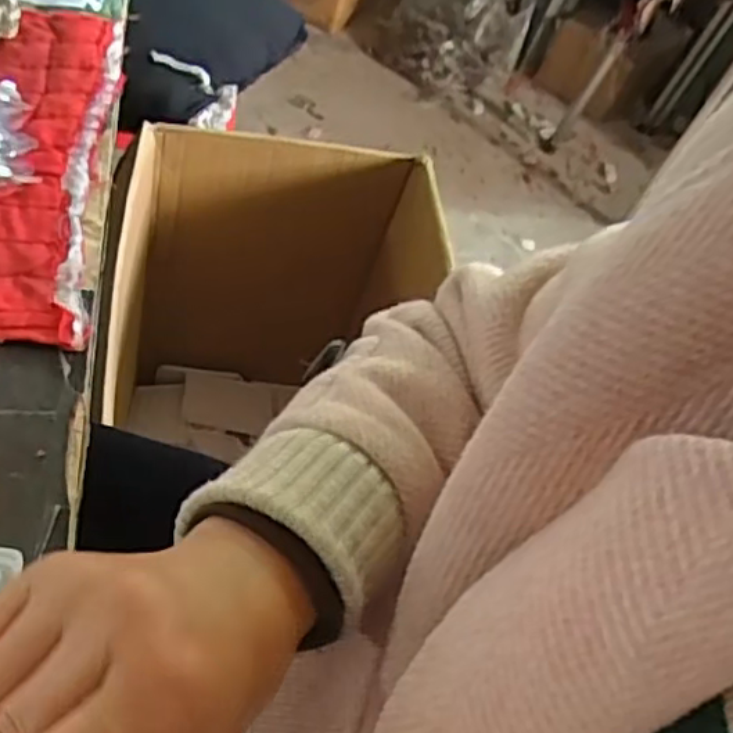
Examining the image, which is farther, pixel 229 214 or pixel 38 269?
pixel 229 214

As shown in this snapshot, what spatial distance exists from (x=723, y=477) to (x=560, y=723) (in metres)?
0.07

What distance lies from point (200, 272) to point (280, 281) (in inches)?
4.34

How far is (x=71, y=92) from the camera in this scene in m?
0.54

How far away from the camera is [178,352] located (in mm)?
1171

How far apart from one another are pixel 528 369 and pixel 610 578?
7.4 centimetres

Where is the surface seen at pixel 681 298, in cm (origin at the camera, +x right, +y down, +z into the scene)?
(7.6, -1.5, 23.8)

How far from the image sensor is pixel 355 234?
42.51 inches

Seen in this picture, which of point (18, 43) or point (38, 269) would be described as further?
point (18, 43)

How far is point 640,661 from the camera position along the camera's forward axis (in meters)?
0.20

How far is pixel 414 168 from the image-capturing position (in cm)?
99.6

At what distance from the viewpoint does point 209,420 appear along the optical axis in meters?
1.24

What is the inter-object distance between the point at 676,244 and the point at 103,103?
42.4 cm

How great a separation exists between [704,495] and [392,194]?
86.4 centimetres

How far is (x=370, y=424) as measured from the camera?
33.4 centimetres

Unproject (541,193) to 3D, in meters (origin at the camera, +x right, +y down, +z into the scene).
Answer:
(0.334, -0.345, 1.924)

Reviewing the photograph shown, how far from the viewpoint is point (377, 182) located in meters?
1.01

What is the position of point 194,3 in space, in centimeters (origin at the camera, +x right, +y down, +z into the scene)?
(-23.4, -45.8, 110.5)

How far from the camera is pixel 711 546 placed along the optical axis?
0.20 meters

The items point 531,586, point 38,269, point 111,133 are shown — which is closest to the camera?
point 531,586

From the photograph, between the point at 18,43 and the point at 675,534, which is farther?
the point at 18,43

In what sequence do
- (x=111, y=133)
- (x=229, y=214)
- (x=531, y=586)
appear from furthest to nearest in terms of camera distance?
(x=229, y=214), (x=111, y=133), (x=531, y=586)

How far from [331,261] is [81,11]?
1.776 feet
